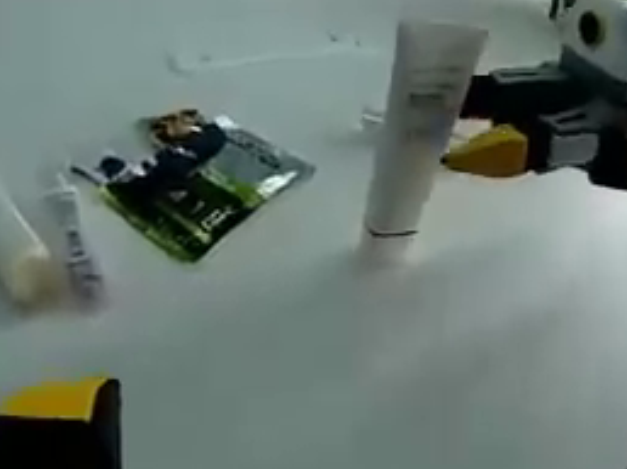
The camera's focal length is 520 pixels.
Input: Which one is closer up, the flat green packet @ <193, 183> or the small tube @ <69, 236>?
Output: the small tube
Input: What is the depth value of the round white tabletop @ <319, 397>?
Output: 0.301 meters
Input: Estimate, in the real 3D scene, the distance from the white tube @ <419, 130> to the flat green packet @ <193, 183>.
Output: 0.204 meters
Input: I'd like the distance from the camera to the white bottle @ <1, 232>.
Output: 0.306 meters
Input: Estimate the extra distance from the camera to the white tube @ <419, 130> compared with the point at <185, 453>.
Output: 0.043 meters
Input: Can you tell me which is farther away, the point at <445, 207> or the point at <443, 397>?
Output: the point at <445, 207>
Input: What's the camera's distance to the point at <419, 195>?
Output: 0.344 meters
